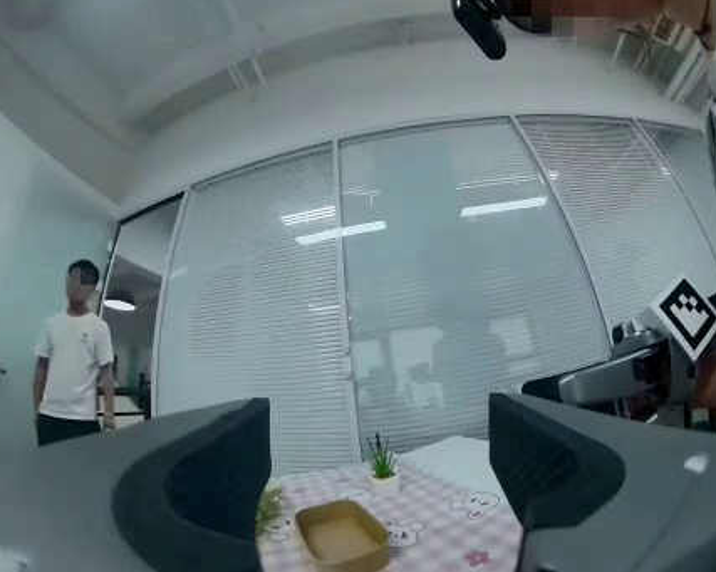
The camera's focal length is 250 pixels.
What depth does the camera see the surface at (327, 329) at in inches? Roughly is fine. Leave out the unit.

42

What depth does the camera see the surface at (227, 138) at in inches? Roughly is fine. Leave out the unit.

65

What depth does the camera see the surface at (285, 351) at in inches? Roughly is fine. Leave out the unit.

42

